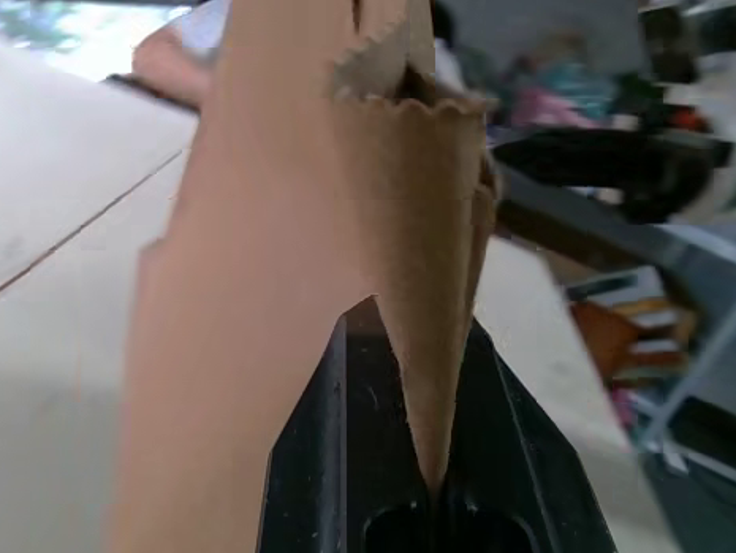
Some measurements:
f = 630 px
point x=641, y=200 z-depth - 344 millimeters
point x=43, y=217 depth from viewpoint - 382 millimeters
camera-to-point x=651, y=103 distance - 363 millimeters
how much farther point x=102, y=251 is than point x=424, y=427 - 312 millimeters
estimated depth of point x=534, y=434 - 66 millimeters
